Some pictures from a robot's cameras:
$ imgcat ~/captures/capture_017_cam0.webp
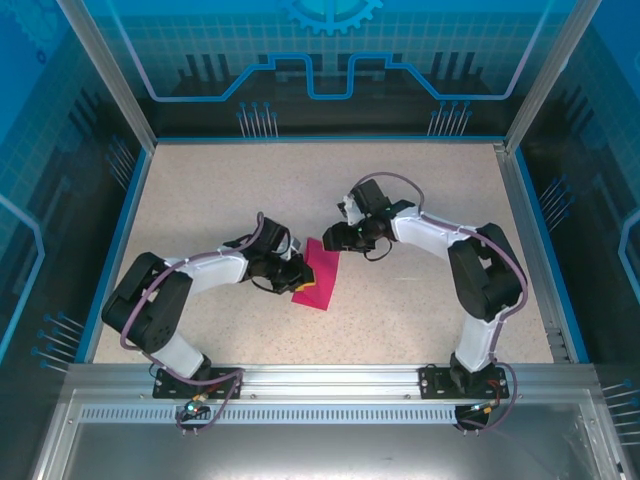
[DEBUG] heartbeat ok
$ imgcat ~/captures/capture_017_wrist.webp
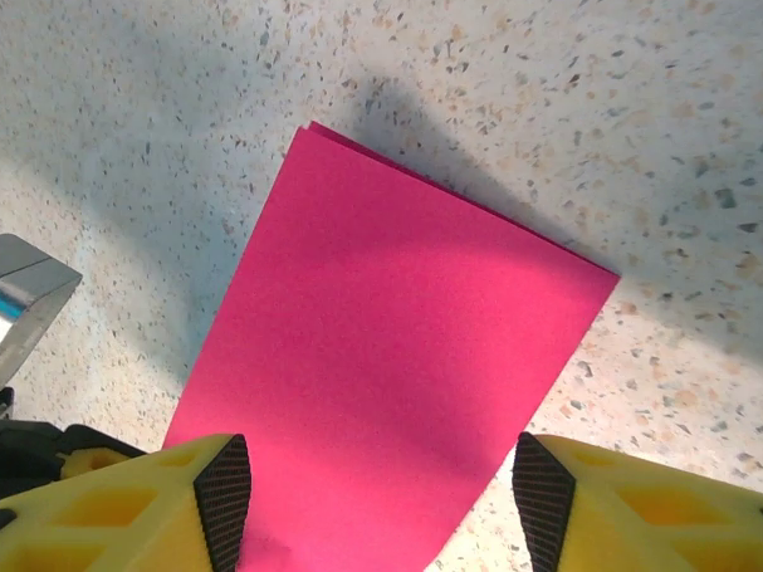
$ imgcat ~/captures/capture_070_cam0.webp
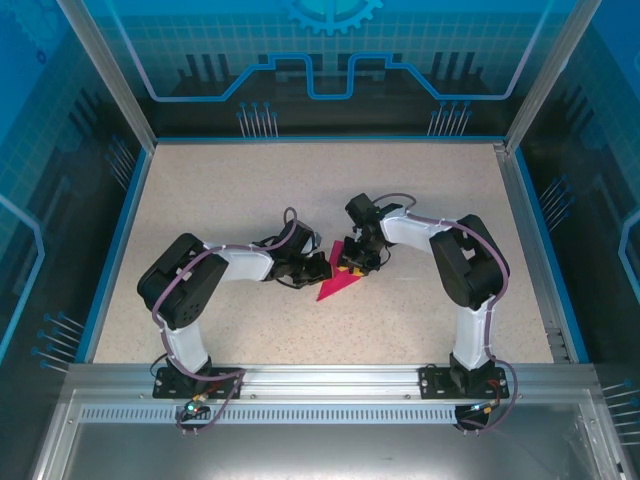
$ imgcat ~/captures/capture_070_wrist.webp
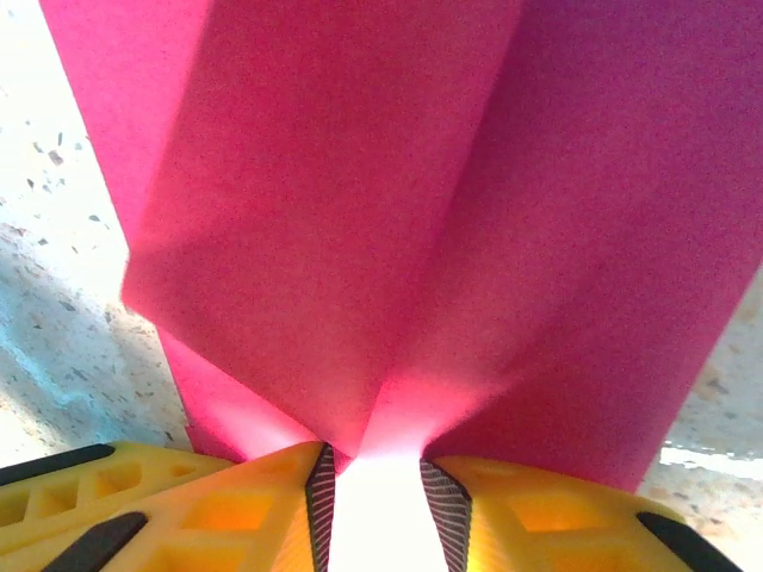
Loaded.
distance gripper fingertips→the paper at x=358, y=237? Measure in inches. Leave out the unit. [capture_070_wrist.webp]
2.0
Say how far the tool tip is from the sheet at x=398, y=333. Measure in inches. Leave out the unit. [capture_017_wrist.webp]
2.0
